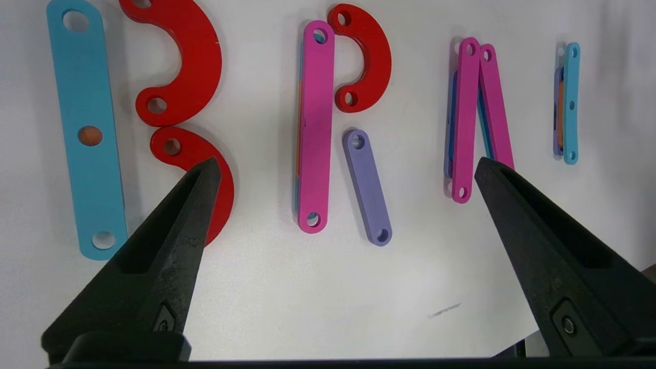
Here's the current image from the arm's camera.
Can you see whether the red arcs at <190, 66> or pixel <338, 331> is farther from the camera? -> Pixel <338, 331>.
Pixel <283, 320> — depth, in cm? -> 22.0 cm.
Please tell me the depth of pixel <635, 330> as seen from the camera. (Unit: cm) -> 6.0 cm.
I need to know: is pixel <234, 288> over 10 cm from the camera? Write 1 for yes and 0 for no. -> 1
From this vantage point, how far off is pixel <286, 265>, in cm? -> 21.8 cm.
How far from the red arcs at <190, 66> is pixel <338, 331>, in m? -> 0.200 m.
